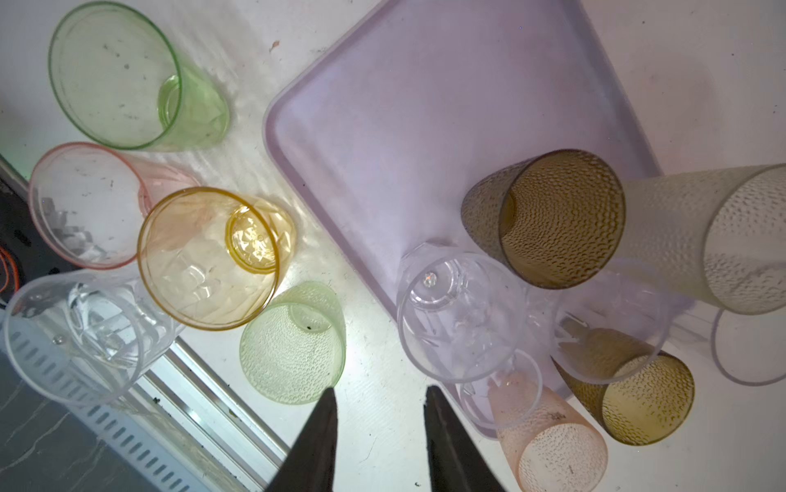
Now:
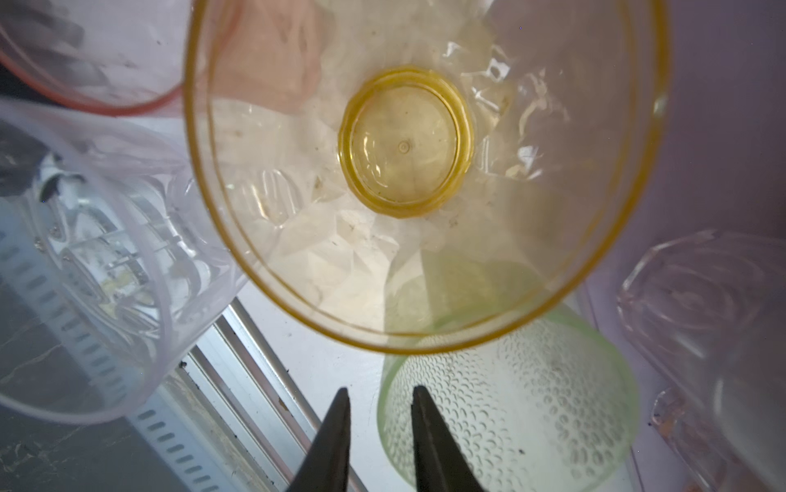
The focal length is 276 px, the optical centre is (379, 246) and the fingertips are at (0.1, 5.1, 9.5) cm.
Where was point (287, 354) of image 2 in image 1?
[225, 373]
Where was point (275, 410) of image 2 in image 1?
[227, 418]
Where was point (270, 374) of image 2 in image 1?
[218, 391]
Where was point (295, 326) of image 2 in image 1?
[227, 352]
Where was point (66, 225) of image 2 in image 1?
[79, 321]
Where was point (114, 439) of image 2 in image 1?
[113, 475]
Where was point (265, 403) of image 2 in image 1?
[219, 414]
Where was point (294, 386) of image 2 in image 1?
[236, 396]
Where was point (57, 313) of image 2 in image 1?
[65, 385]
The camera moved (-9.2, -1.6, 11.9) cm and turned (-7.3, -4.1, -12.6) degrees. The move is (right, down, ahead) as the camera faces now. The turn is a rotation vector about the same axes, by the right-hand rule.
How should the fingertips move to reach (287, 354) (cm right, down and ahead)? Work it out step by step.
Same point in image 1: (225, 373)
Lens distortion: small, but non-square pixels can throw off triangulation
Depth: about 17.8 cm
Right of the camera: about -6.0 cm
Down from the camera: about 6.5 cm
From the fingertips = (right, down, depth) - fingertips = (-6.0, 6.5, 17.8) - (0.1, 5.1, 9.5) = (-6.1, 1.4, 8.3) cm
Between the fingers? no
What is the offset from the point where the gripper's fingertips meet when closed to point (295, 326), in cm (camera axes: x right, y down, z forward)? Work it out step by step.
Same point in image 1: (227, 352)
Lens distortion: small
Without the rotation = (227, 352) rotated by (7.3, 4.1, 12.6) degrees = (242, 280)
Parallax in x = 242 - 295 = -53 px
Pixels from centre = 242 - 379 = -137 px
Depth = (focal length * move right - pixels from centre * move ahead) / parallax = (276 * (-9.2) - (-137) * 11.9) / (-53) = (-2539.2 - (-1630.3)) / (-53) = -908.9 / (-53) = 17.1 cm
Right of the camera: about -5.3 cm
Down from the camera: about 4.7 cm
From the fingertips = (right, down, depth) - fingertips = (-5.3, 4.7, 17.1) - (0.1, 5.1, 9.5) = (-5.4, -0.4, 7.6) cm
Between the fingers? no
